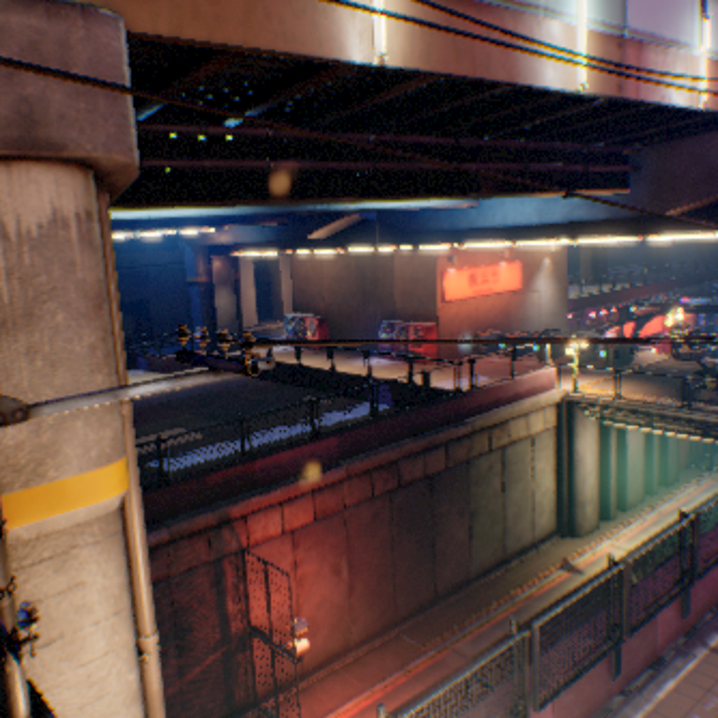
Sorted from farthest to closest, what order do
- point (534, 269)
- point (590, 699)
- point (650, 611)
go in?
point (534, 269) → point (650, 611) → point (590, 699)

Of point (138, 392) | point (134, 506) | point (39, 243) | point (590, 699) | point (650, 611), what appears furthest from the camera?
point (650, 611)

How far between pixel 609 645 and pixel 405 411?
13495mm

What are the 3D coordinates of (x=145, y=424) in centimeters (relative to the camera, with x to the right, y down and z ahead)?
(-863, 259, 2680)

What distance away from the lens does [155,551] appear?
1691cm

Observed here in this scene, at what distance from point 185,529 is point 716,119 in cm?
1761

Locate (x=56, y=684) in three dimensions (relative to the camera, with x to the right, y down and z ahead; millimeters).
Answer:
(-2863, 3059, 6288)

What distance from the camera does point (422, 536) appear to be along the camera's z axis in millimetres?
24067

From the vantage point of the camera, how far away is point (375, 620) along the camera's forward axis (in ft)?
74.8

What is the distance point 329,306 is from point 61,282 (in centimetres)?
3624

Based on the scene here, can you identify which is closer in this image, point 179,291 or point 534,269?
point 534,269

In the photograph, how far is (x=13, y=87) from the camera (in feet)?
17.7

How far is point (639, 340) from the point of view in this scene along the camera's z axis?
7.72 meters

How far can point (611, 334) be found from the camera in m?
57.1

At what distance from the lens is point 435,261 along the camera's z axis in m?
35.5

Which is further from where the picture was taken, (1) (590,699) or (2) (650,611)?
(2) (650,611)

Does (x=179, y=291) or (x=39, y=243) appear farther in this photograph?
(x=179, y=291)

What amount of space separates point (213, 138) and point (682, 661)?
37.7 ft

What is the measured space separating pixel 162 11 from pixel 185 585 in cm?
1447

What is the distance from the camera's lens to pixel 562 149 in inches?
713

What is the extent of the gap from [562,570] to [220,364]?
24990 mm

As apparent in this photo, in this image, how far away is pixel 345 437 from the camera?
2130 cm

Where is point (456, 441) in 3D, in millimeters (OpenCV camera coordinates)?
(3325, 2899, 24790)
